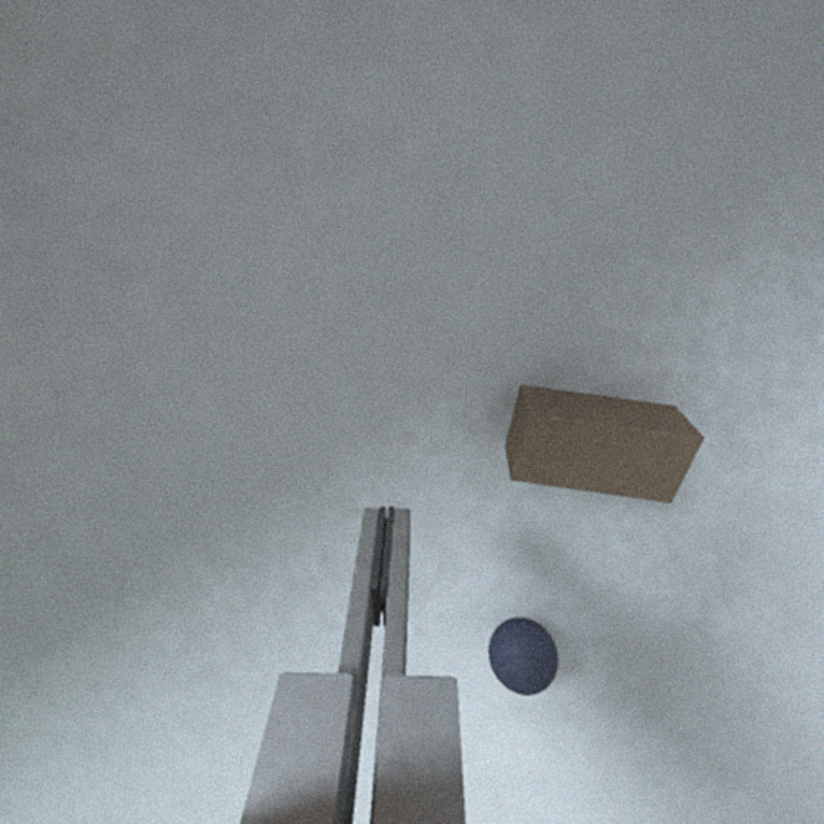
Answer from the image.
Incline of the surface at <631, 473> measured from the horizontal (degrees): 0
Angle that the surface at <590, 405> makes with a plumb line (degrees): 0
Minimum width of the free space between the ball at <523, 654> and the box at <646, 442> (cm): 12
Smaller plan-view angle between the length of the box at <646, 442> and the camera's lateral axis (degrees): 6
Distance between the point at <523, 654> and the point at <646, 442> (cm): 15
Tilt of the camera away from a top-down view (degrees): 29
